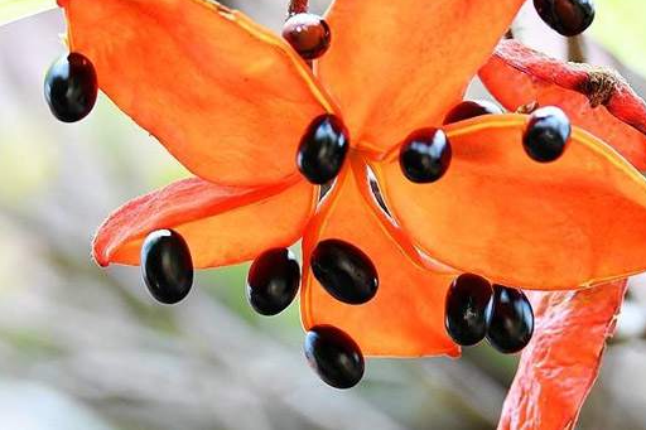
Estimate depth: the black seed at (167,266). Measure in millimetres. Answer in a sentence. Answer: The camera sees the black seed at (167,266) at a depth of 302 mm.
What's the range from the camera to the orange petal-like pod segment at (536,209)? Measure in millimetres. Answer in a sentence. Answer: Along the camera's viewing axis, the orange petal-like pod segment at (536,209) is 312 mm out.
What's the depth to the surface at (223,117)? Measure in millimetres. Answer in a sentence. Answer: The distance from the camera to the surface at (223,117) is 309 mm.
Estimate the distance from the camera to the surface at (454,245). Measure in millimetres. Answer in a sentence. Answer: The surface at (454,245) lies at roughly 318 mm from the camera.
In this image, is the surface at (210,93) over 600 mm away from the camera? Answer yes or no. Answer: No
